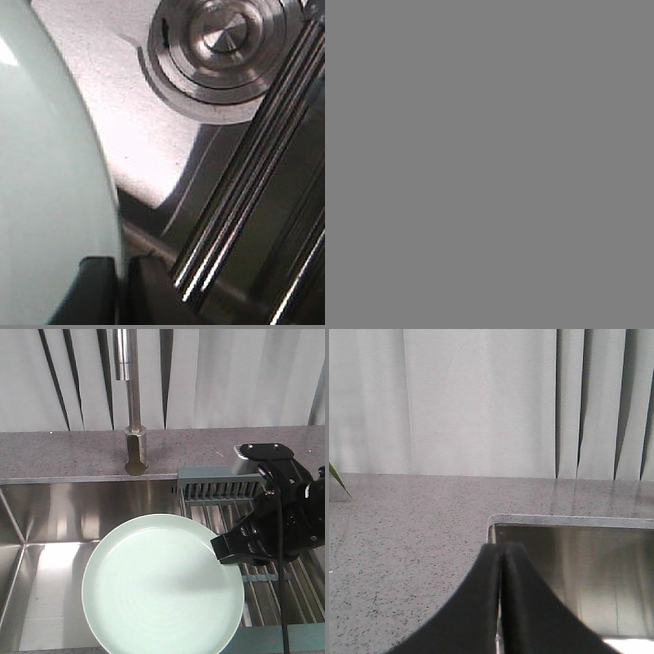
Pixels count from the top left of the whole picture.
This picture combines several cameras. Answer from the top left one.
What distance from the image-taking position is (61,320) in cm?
9.0

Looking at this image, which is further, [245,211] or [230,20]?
[230,20]

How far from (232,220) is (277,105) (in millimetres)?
53

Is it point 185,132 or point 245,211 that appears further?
point 185,132

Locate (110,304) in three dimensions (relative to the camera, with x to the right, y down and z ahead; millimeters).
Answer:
(-8, 22, 96)

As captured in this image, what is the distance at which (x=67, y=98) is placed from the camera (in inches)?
5.16

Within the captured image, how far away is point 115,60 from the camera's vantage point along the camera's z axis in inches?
19.27

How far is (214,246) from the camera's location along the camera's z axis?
0.270 meters

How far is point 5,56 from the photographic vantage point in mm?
135

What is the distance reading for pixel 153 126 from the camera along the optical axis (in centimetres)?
47.6

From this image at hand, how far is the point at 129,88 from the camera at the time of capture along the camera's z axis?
1.588 feet

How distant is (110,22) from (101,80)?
48 millimetres

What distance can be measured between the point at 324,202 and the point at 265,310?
85 millimetres

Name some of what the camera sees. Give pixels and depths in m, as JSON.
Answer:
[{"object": "round steel drain", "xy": [227, 33], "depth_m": 0.470}]

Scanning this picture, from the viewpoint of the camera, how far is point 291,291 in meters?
0.345

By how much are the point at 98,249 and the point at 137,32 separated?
378mm

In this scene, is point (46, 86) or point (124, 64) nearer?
point (46, 86)

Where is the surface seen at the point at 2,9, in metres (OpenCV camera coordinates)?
(-0.034, -0.032, 0.130)
